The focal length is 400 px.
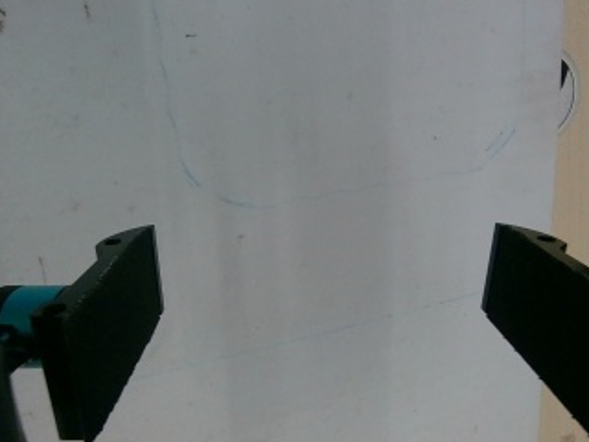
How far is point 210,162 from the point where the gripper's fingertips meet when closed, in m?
0.081

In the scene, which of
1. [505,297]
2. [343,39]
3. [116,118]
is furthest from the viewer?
[343,39]

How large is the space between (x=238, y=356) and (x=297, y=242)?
64 millimetres

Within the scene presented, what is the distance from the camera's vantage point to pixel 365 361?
0.722 ft

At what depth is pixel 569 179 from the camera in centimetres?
26.3

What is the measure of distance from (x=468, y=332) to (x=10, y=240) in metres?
0.238

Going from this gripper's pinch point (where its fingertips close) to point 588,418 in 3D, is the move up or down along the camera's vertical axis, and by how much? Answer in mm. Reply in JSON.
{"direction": "down", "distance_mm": 31}

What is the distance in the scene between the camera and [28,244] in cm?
16.0

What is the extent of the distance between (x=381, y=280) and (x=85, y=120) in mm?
159

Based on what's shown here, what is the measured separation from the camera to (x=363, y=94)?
0.189m

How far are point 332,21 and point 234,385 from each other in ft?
0.590

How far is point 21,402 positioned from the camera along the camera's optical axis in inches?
6.80

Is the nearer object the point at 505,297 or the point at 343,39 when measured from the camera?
the point at 505,297

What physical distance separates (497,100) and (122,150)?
18.6 cm

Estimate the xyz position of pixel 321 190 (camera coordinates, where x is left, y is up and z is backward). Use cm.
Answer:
(-1.3, 1.5, -19.2)

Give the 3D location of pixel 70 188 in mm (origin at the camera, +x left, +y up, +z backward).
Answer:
(92, 13, -161)

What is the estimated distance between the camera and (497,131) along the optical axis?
215 mm

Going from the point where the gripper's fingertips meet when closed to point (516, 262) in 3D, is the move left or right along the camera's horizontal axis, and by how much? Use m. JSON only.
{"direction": "right", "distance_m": 0.048}

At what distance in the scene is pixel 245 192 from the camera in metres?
0.182

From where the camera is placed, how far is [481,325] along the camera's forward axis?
239mm

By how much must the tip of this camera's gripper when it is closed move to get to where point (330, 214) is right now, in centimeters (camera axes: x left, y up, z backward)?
(-1.3, 1.0, -8.4)

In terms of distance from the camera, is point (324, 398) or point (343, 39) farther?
point (324, 398)

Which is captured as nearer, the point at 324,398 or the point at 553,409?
the point at 324,398

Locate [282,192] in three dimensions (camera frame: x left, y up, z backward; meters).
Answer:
(0.006, 0.013, -0.187)

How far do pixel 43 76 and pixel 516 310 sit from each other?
17.7 centimetres

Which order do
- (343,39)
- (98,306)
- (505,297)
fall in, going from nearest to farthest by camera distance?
(98,306) < (505,297) < (343,39)

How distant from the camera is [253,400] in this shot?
0.673ft
